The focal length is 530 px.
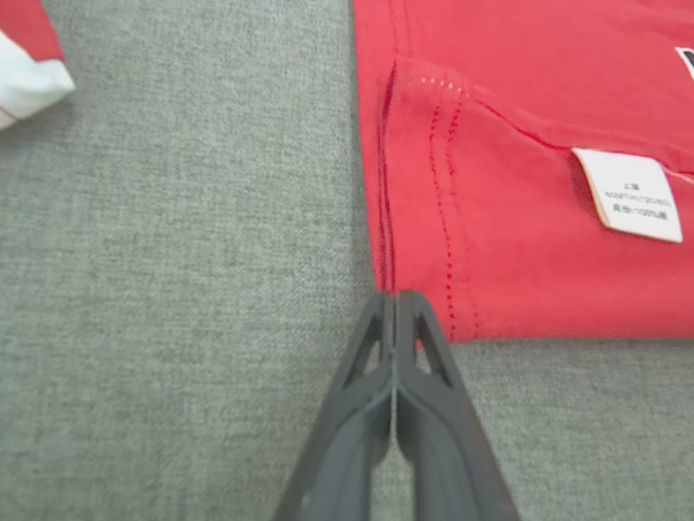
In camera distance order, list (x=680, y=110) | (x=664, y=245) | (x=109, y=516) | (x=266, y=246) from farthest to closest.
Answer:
1. (x=680, y=110)
2. (x=664, y=245)
3. (x=266, y=246)
4. (x=109, y=516)

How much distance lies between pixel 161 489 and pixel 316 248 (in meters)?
0.056

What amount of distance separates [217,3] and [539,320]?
122mm

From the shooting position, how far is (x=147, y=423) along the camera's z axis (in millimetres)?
99

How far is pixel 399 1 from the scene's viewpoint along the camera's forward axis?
162 millimetres

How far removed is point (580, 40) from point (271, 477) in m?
0.177

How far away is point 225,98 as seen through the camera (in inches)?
5.20

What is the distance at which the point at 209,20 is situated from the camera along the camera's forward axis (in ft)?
0.472

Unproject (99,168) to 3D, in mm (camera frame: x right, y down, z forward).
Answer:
(-54, -20, 117)

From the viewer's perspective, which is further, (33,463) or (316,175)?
(316,175)

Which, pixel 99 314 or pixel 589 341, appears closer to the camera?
pixel 99 314

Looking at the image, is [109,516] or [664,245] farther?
[664,245]

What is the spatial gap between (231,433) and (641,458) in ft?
0.303

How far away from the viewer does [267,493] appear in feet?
0.322

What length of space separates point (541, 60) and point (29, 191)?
0.502ft

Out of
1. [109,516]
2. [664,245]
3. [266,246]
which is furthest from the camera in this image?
[664,245]

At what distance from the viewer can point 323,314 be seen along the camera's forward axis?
0.371 feet

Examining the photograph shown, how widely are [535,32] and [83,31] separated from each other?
0.141 metres

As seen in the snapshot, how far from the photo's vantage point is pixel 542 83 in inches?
6.52

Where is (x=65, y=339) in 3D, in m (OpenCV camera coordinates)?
(-0.053, 0.015, 0.101)

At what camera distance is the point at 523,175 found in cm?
14.0

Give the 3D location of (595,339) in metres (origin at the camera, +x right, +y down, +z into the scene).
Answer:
(0.061, 0.020, 0.126)

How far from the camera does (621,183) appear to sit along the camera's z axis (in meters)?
0.141
